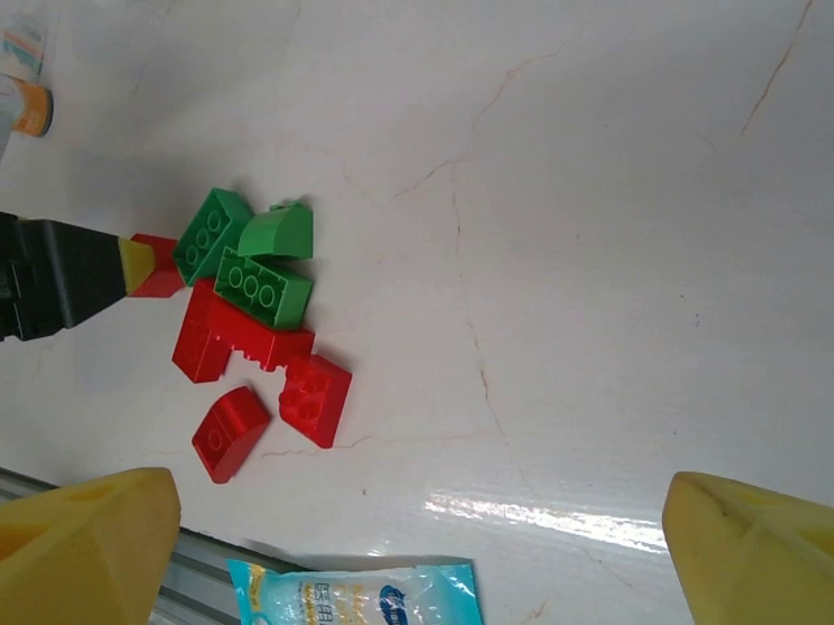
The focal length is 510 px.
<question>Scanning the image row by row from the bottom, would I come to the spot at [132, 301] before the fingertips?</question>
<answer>No</answer>
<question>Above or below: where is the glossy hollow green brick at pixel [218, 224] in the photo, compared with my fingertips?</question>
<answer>Above</answer>
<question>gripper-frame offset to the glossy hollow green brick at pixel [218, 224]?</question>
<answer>Left by 132 millimetres, then down by 26 millimetres, then forward by 254 millimetres</answer>
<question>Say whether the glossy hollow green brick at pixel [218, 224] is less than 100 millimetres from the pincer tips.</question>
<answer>No</answer>
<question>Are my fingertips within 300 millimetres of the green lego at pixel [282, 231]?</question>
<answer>Yes</answer>
